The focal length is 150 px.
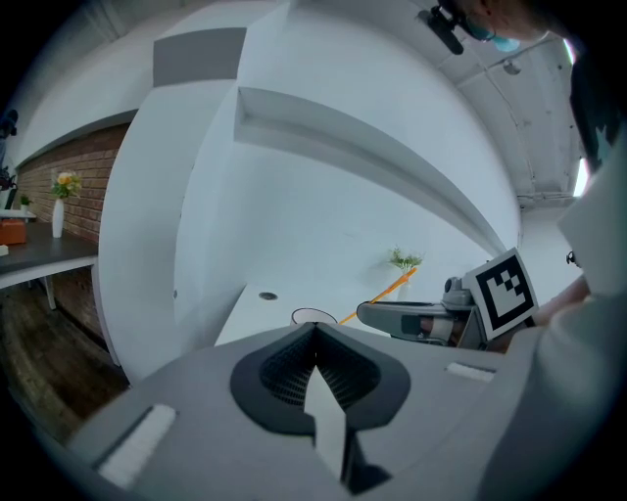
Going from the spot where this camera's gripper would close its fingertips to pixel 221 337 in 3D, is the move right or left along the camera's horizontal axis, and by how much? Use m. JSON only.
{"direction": "left", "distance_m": 0.188}

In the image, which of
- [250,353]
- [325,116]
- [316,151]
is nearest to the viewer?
[250,353]

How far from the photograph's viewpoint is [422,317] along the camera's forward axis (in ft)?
0.383

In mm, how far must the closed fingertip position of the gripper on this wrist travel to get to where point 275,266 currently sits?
506

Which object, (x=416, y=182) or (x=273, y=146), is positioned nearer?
(x=273, y=146)

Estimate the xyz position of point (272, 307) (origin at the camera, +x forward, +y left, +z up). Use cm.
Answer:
(42.2, 12.3, -17.5)

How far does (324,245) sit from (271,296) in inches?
11.79

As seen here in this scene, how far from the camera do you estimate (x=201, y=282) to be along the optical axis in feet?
1.614

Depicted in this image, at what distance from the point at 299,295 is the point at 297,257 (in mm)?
153

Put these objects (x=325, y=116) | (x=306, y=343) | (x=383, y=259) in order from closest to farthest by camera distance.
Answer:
(x=306, y=343)
(x=325, y=116)
(x=383, y=259)

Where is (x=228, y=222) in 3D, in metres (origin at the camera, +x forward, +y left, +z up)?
(0.529, 0.333, 0.109)

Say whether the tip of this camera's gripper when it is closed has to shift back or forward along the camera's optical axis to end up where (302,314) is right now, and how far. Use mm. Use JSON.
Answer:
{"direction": "forward", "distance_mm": 136}

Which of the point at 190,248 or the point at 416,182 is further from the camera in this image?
the point at 416,182

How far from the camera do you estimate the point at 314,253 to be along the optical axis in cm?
62.4

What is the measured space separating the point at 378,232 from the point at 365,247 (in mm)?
103

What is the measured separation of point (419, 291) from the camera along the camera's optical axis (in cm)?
80.9

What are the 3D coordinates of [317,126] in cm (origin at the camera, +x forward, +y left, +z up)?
(54.3, -2.0, 55.0)

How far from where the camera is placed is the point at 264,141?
1.728 ft

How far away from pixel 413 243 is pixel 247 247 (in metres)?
0.867

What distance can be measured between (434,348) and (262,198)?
0.621 metres

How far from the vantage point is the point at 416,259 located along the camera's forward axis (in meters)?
0.585

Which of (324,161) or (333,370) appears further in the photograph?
(324,161)

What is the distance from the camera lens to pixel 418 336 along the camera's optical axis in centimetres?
11.5

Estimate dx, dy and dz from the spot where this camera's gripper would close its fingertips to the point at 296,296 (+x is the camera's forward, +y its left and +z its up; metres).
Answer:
(0.453, 0.075, -0.127)

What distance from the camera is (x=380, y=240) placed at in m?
0.698

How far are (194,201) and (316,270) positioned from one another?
1.704 ft

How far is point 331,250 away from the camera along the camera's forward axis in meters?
0.641
